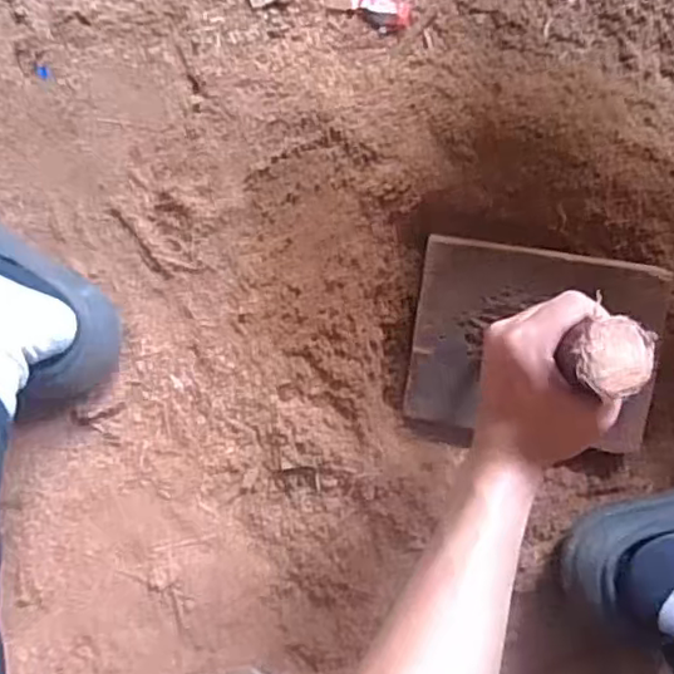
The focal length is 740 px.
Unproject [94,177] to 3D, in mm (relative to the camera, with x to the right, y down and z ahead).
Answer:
(-197, -131, 613)

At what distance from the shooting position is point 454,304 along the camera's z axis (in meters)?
0.55

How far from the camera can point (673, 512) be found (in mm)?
516

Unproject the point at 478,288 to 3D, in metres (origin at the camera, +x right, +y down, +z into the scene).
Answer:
(0.106, -0.037, 0.542)

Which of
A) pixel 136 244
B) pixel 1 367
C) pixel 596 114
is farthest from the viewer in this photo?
pixel 136 244

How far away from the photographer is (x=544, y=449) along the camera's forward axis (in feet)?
1.32

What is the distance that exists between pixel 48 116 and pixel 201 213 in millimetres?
153

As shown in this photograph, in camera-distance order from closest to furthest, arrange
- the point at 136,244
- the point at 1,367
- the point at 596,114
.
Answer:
the point at 1,367
the point at 596,114
the point at 136,244

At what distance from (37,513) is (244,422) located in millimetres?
177

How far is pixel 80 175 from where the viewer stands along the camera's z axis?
614 millimetres

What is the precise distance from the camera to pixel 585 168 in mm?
562

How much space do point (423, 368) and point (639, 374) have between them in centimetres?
22.0

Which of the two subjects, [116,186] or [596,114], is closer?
[596,114]

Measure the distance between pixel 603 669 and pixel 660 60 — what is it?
488 millimetres

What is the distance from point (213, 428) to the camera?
1.986 feet

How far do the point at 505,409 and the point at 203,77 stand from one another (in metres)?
0.38

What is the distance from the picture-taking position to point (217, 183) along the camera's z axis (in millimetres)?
597

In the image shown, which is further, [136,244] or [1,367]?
[136,244]

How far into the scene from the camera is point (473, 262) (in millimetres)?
539

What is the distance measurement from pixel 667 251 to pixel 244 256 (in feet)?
1.12

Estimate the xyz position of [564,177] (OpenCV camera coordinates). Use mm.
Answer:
(179, -126, 564)

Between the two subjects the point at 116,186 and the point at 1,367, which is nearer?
the point at 1,367

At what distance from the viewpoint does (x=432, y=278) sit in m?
0.54
